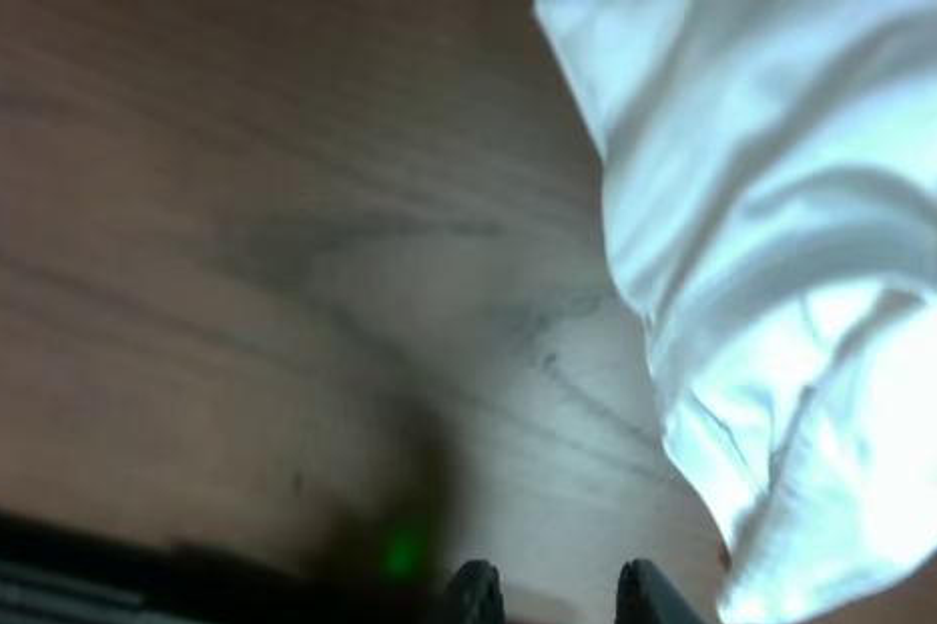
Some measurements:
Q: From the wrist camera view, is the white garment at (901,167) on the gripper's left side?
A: No
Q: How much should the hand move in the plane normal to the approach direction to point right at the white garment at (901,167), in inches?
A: It's 3.8 in right and 1.6 in up.
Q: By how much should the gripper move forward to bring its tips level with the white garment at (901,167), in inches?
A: The white garment at (901,167): 4.7 in.
